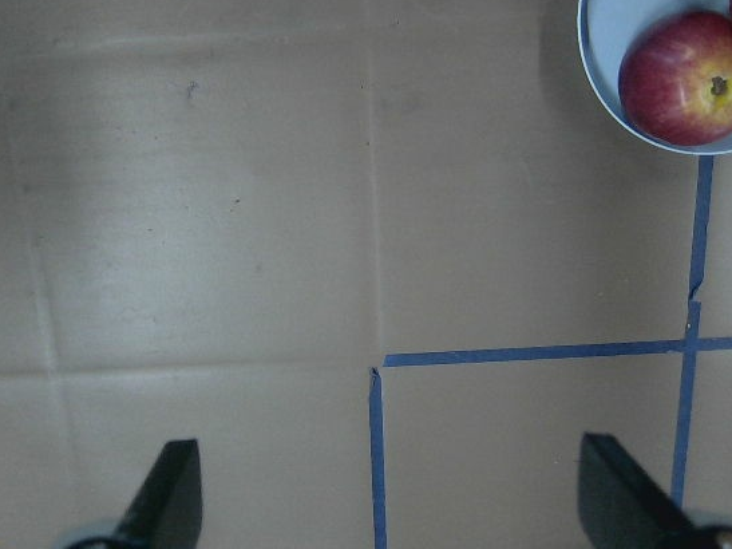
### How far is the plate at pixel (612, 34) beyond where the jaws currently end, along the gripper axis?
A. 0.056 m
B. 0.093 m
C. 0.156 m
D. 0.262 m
D

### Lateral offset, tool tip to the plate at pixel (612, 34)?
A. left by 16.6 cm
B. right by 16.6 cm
B

